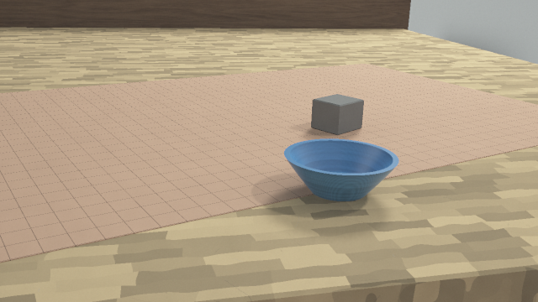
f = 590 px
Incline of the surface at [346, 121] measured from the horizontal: 90 deg
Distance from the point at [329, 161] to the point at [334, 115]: 121 mm
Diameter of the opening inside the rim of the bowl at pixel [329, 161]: 74 mm
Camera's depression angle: 18 deg
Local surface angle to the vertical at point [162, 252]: 90 deg
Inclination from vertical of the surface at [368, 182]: 37 deg
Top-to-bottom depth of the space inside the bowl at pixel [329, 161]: 20 mm
